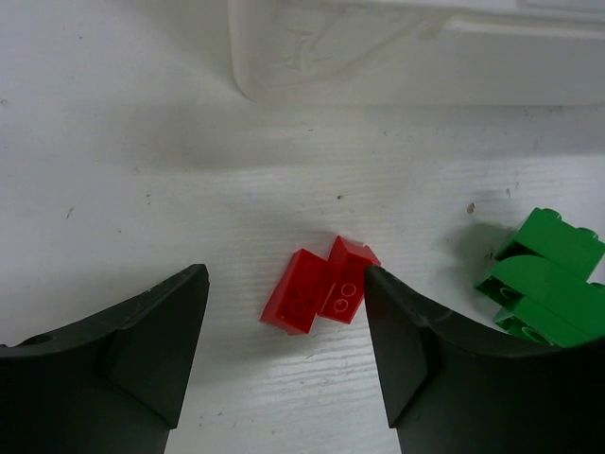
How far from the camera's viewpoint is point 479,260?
0.614 ft

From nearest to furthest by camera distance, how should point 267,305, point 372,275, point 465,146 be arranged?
point 372,275 < point 267,305 < point 465,146

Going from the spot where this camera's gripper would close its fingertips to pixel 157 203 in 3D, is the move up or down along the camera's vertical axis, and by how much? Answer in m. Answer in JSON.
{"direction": "up", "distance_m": 0.028}

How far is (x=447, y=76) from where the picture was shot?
0.13 meters

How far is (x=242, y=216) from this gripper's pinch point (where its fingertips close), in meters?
0.03

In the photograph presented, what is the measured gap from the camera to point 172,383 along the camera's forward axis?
4.32 inches

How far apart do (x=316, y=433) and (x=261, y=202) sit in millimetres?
107

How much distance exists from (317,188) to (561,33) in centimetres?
9.8

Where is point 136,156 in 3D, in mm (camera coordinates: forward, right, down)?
(146, -67, -30)

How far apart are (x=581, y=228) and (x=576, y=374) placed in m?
0.15

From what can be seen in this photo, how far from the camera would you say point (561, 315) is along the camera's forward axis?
0.15 meters

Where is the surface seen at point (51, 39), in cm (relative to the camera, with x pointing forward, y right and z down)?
(13.8, -9.5, -7.3)

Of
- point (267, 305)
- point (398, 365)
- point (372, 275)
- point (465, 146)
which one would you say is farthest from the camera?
point (465, 146)

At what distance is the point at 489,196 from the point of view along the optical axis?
0.617ft

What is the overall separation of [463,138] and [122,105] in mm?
156

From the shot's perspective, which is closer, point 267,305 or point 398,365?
point 398,365

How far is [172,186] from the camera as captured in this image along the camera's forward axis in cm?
15.0

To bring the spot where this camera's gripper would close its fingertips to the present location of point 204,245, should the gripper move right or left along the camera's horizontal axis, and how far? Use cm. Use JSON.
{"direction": "left", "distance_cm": 3.5}

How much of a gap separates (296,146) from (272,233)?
0.04 m

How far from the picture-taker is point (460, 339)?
0.08 metres

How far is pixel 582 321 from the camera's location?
5.70 inches

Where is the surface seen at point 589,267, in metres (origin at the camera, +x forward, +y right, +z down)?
(0.151, 0.118, 0.014)

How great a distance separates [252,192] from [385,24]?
90 mm

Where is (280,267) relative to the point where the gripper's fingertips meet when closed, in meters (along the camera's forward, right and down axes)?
(0.012, -0.005, -0.001)

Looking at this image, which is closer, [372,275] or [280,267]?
[372,275]

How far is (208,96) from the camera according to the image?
0.500 ft

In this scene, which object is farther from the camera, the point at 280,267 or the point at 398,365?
the point at 280,267
